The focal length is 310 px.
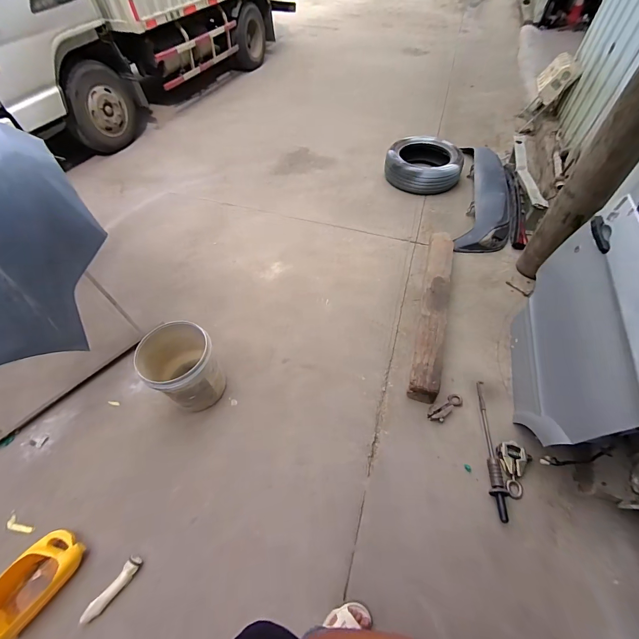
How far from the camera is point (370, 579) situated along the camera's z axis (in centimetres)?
112.1

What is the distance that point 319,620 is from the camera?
1.067 m

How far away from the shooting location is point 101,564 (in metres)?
1.131

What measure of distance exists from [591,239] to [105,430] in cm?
229.9

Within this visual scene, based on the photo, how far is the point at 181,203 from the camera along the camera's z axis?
7.827 feet

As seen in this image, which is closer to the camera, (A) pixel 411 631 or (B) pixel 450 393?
(A) pixel 411 631

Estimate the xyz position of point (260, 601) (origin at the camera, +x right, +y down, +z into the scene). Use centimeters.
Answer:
(-20.9, 99.9, 110.8)

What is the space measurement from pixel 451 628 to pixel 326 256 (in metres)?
1.842

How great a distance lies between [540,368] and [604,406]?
30.1cm

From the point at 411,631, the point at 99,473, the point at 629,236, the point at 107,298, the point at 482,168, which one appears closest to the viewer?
the point at 411,631

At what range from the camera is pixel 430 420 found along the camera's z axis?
4.805ft

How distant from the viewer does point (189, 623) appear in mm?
1090

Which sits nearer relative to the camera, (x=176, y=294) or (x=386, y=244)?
(x=176, y=294)

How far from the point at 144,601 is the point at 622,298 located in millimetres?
1990

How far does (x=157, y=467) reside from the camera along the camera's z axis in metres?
1.356

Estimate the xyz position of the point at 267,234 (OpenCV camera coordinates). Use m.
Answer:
(-0.373, -0.606, 2.225)

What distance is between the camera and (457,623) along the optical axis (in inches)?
41.63

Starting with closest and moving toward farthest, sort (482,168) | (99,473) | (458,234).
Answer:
(99,473)
(458,234)
(482,168)

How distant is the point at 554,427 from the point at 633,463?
1.237 ft

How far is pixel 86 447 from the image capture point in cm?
138.1

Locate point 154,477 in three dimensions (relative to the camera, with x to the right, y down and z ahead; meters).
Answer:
(-0.703, 0.674, 1.333)

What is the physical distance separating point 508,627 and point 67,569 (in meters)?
1.528
